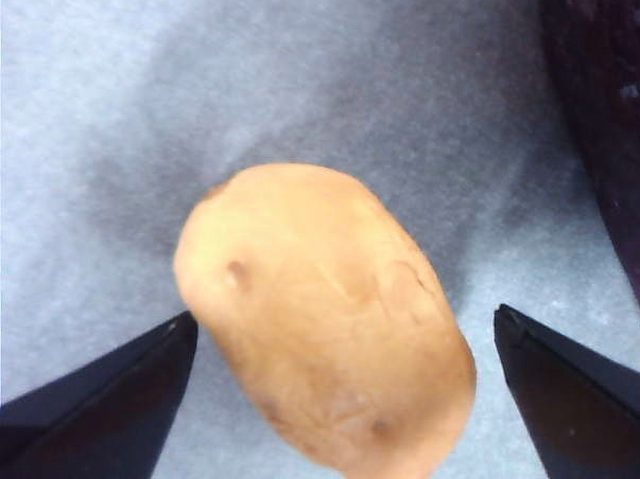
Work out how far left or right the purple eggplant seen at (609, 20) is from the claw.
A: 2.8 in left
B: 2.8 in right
B
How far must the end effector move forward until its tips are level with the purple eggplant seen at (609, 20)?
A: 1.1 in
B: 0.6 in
A
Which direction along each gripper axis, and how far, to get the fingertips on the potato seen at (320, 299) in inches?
0.2 in left; 0.7 in up; 0.7 in back.
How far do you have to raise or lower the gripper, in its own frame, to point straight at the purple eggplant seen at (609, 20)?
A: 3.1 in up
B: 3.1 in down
A
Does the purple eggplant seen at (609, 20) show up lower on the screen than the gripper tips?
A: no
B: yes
A
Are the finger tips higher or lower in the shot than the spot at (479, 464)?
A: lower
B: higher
B
